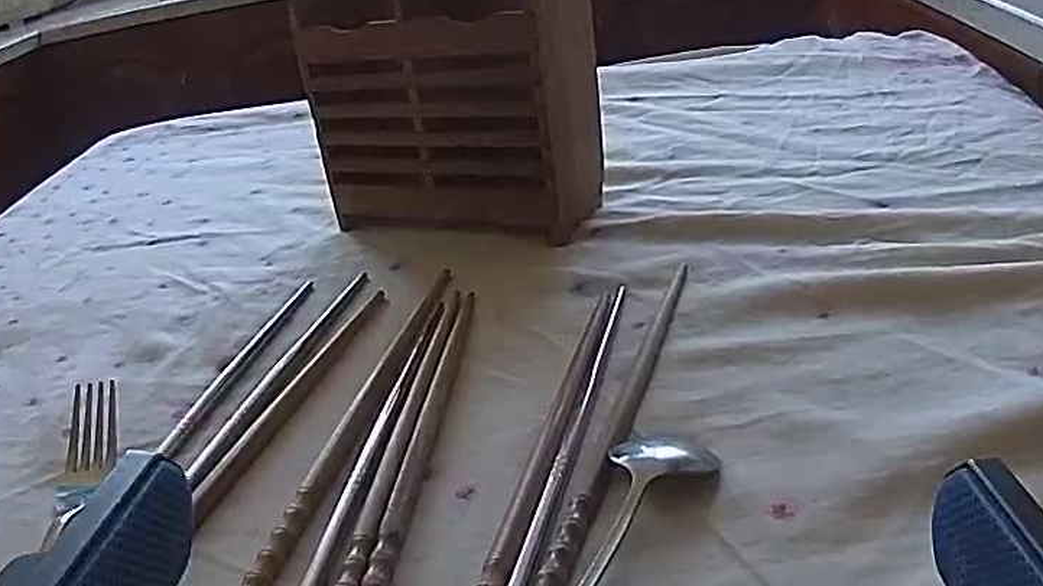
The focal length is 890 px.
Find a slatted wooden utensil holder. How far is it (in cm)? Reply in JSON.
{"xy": [447, 68], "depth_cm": 43.3}
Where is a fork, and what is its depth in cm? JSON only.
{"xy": [93, 439], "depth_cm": 31.3}
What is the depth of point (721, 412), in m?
0.295
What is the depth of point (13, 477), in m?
0.290
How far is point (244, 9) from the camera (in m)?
1.515
